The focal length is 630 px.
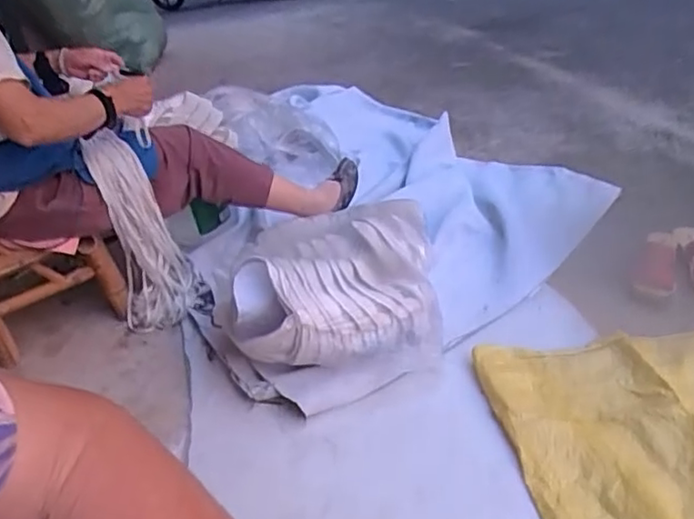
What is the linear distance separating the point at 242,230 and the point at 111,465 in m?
1.489

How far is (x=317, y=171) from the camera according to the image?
1.798 metres

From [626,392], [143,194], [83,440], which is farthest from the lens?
[143,194]

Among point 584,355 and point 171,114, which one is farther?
point 171,114

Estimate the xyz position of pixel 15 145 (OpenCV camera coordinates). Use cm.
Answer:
(-60.9, -20.9, 115.0)

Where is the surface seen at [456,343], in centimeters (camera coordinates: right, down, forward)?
(21.1, 16.2, 120.9)

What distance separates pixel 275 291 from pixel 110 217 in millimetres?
452

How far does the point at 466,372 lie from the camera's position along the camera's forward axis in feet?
3.592

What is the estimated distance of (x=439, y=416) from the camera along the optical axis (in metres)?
1.039

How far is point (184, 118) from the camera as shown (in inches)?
56.35

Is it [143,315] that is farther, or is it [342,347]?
[143,315]

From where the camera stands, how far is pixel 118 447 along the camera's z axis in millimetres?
285

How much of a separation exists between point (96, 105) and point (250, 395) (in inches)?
24.84

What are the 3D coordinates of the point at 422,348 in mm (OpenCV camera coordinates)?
(134, 158, 1111)

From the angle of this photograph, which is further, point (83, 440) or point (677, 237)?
point (677, 237)

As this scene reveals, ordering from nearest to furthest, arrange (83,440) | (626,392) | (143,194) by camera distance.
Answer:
(83,440) < (626,392) < (143,194)

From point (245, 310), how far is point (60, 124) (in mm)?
485

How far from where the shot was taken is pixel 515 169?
5.907ft

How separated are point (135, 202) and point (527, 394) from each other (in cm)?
86.6

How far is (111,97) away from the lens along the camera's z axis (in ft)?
4.028

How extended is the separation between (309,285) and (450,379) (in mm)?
294

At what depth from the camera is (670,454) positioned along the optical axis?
36.15 inches

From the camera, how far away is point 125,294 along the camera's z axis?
1.347 m
